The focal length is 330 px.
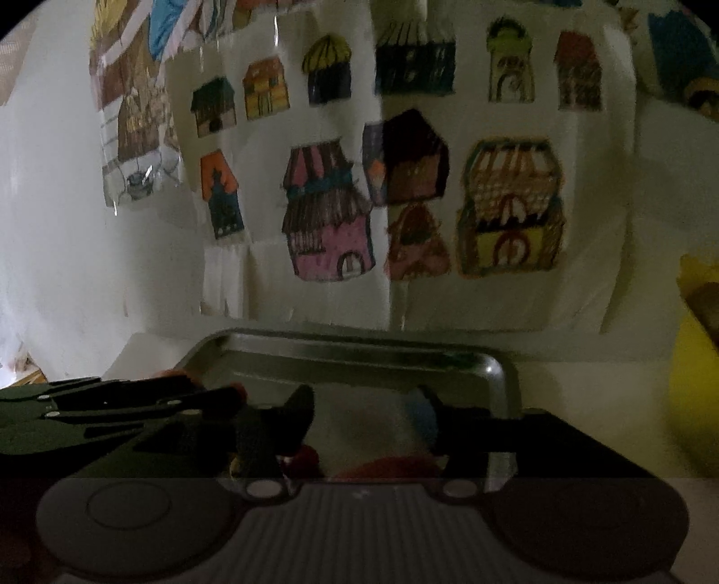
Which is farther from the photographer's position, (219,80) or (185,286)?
(185,286)

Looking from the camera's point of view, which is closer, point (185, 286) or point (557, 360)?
point (557, 360)

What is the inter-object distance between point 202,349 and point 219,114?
0.23 metres

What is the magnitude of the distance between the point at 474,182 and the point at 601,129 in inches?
4.37

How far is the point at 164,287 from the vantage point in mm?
346

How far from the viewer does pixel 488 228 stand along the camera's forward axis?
223 mm

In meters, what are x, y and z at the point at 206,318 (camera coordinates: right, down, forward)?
(-0.179, 0.009, 0.350)

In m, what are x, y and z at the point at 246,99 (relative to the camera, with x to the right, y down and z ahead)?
(-0.093, -0.168, 0.215)

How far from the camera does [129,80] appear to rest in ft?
0.72

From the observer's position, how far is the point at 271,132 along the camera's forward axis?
22.7cm

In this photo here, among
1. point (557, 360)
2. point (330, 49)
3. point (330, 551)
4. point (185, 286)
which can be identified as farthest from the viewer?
point (185, 286)

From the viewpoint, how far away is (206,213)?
0.28 metres

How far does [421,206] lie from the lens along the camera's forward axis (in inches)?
8.94

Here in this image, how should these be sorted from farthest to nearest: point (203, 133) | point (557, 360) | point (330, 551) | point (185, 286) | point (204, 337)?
point (204, 337)
point (185, 286)
point (557, 360)
point (203, 133)
point (330, 551)

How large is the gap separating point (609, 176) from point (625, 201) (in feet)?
0.08

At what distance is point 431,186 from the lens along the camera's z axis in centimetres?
21.9

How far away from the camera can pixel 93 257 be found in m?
0.36

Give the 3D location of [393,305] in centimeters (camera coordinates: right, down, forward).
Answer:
(2.4, -0.4, 26.6)

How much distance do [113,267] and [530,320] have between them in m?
0.49

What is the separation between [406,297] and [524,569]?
23.5 centimetres

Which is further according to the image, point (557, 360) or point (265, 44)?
point (557, 360)

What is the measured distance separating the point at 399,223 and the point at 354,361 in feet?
0.42

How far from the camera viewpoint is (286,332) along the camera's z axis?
323 millimetres
